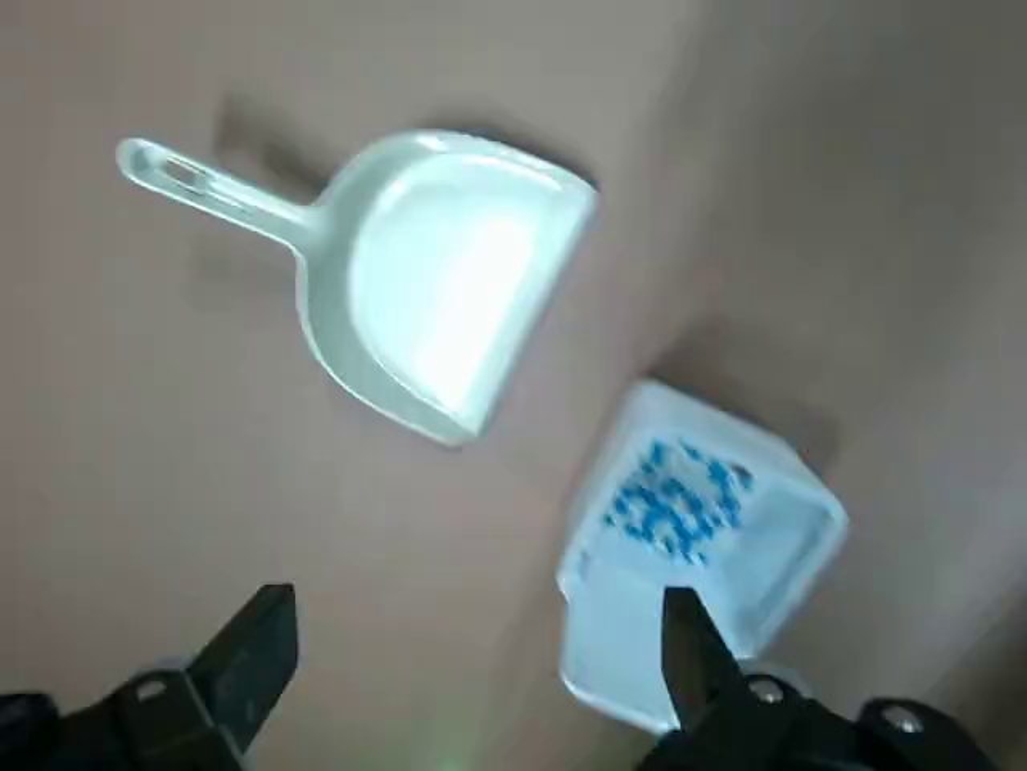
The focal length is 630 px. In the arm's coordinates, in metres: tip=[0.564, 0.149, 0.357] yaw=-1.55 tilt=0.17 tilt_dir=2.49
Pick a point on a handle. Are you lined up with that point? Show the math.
Handle: pixel (154, 167)
Going straight down, the gripper lands at: (560, 342)
Gap right in the image ~ -0.283 m
Gap up in the image ~ 0.135 m
Image right, in the arm's axes = (cos(yaw), sin(yaw)) = (cos(-1.55), sin(-1.55)) = (0.021, -1.000)
Image up, in the arm's axes = (-sin(yaw), cos(yaw)) = (1.000, 0.021)
Move = gap right * image right + gap up * image up = -0.283 * (0.021, -1.000) + 0.135 * (1.000, 0.021) = (0.129, 0.286) m
Goal = tip + move = (0.564, 0.149) + (0.129, 0.286) = (0.693, 0.435) m
Length of the move = sqrt(0.129**2 + 0.286**2) = 0.314 m
Lined up (within 0.02 m)? 0.314 >= 0.02, so no
